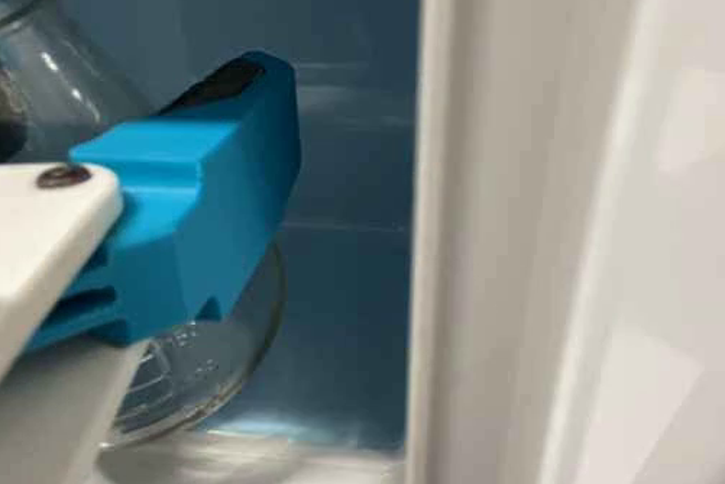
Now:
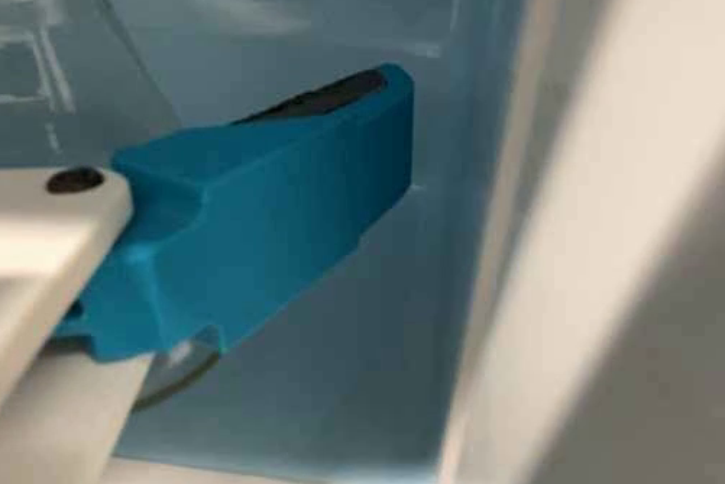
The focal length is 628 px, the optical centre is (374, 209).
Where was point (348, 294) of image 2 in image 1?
[343, 312]
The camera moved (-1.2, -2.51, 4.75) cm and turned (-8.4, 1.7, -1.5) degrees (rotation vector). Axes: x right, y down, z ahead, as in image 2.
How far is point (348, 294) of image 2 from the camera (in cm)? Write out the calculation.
In image 1: (343, 312)
Lens distortion: small
With the camera's turn undone = (343, 312) rotated by (8.4, -1.7, 1.5) degrees = (323, 218)
Shift in y = 218 - 294 = -76 px
Pixels from centre = 218 - 209 = 9 px
Depth = (focal length * move down - pixels from centre * move ahead) / shift = (628 * (-2.51) - 9 * 4.75) / (-76) = (-1576.28 - 42.75) / (-76) = -1619.03 / (-76) = 21.3 cm
